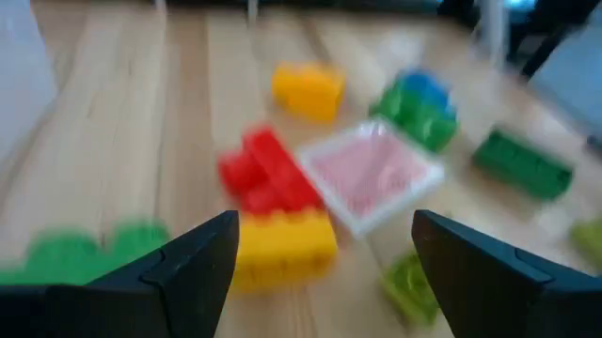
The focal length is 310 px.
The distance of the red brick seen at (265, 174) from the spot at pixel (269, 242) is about 4.3 cm.
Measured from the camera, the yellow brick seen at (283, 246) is 13.9 cm away.
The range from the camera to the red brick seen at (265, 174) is 16.8 cm.
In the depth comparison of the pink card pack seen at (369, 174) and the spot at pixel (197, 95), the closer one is the pink card pack seen at (369, 174).
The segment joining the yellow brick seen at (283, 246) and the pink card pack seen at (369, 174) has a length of 8.2 cm.
